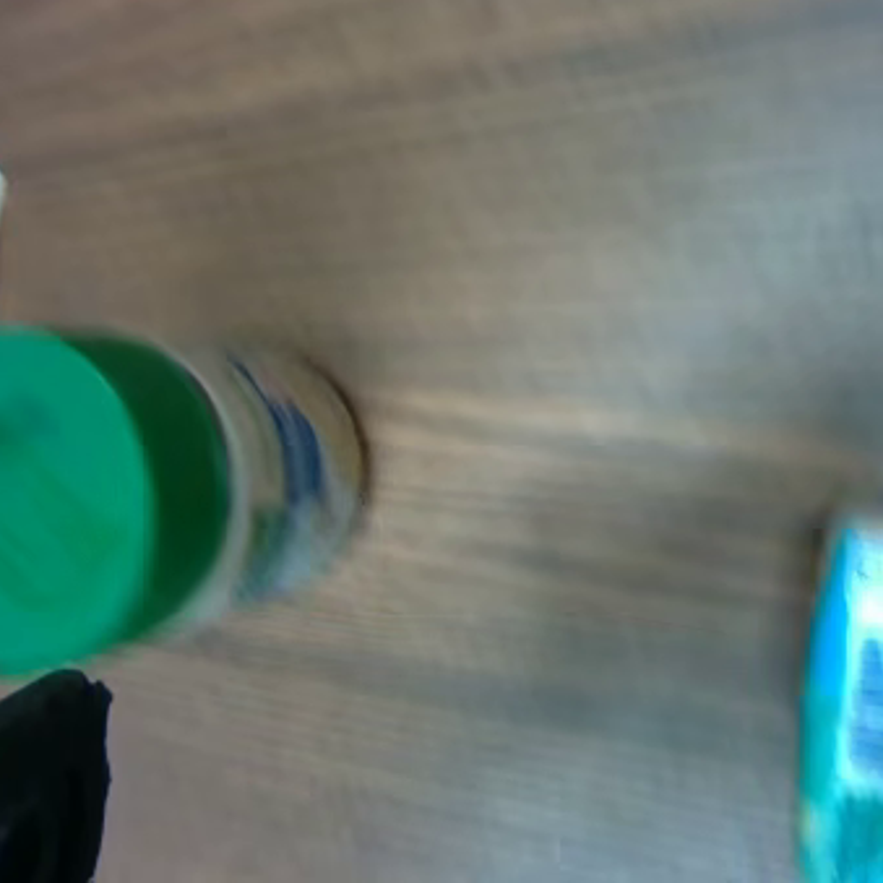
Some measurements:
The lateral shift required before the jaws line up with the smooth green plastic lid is 91 mm left.
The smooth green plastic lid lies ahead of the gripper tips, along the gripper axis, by 62 mm.
